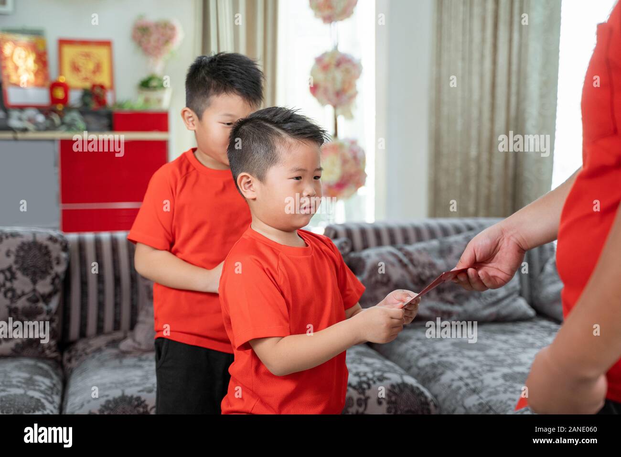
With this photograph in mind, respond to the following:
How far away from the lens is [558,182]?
3.14 metres

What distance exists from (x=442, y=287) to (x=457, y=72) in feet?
6.04

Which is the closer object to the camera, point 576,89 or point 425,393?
point 425,393

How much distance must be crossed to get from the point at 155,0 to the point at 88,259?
2798 mm

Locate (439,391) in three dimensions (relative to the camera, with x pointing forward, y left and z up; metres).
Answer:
(1.72, -0.37, -0.46)

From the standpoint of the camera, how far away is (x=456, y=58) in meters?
3.58

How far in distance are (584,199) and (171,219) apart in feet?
2.10

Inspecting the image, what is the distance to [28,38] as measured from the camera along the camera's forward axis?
13.2 feet

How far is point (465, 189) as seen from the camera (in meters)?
3.62

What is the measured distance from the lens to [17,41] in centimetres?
399

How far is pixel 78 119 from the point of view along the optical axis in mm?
3908

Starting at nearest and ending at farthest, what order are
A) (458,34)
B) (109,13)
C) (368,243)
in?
(368,243) → (458,34) → (109,13)

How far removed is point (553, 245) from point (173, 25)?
2876 mm

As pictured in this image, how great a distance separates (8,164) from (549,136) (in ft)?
10.2

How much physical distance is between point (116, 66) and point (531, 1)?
2709 millimetres

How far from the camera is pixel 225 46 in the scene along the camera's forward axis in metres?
3.68

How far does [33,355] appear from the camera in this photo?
1898mm

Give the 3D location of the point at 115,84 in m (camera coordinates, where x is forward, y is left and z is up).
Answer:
(4.23, 1.36, 1.00)

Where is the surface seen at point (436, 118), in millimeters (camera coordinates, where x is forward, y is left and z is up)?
(3729, -776, 673)

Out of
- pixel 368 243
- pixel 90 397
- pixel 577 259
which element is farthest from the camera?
pixel 368 243

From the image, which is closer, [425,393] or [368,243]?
[425,393]

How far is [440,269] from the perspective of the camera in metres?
2.15

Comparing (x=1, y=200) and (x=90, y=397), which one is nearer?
(x=90, y=397)
